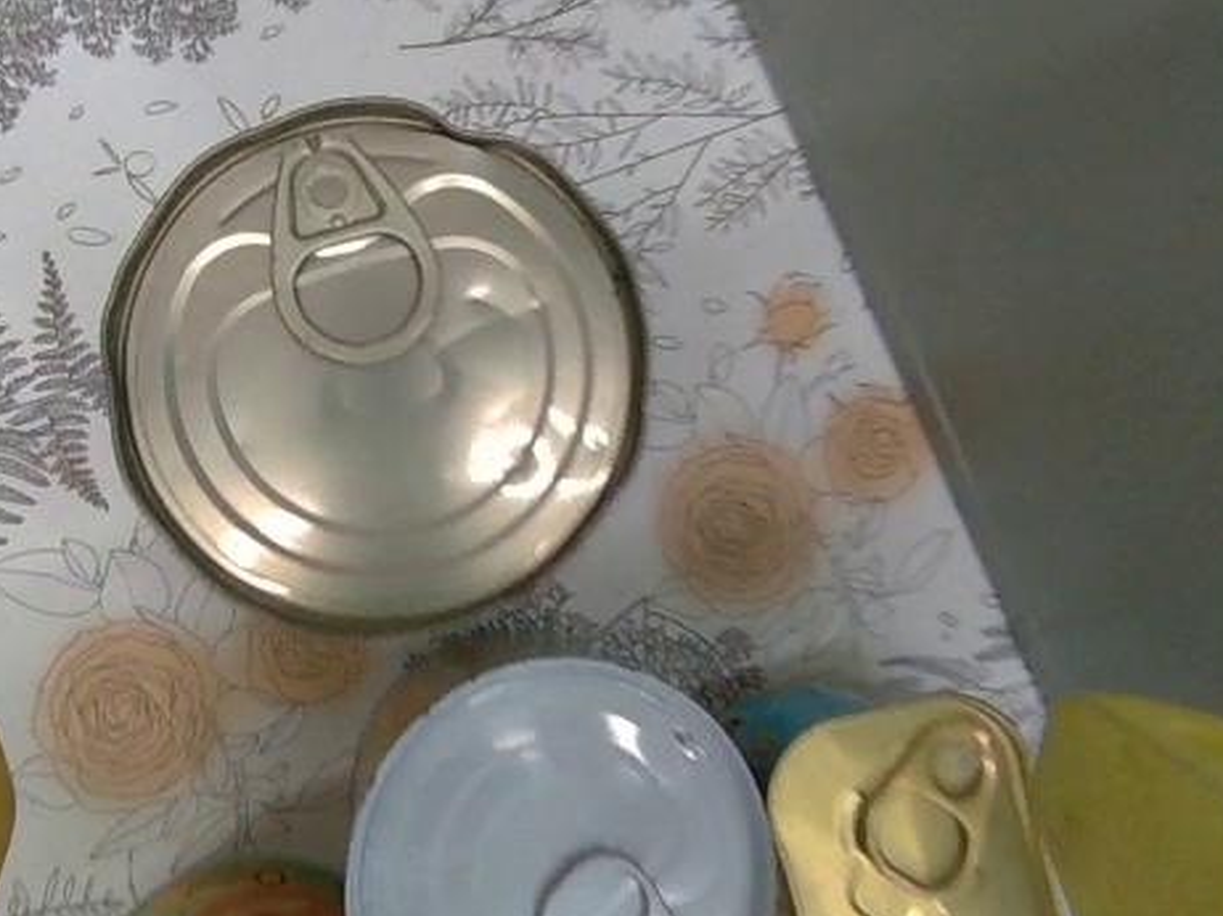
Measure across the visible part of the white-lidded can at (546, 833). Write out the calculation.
Real span ≈ 7.3 cm
Edges: (353, 833), (769, 833)
Span in pixels = 769 − 353 = 416 px
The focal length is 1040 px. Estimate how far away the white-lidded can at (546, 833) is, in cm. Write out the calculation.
Depth = focal length × real span ÷ span in pixels = 1040 × 7.3 ÷ 416 = 18.2 cm
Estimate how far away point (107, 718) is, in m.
0.227
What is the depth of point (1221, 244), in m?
0.161
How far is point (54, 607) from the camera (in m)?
0.229
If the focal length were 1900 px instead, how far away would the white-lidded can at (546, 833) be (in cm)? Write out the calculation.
Depth = focal length × real span ÷ span in pixels = 1900 × 7.3 ÷ 416 = 33.3 cm
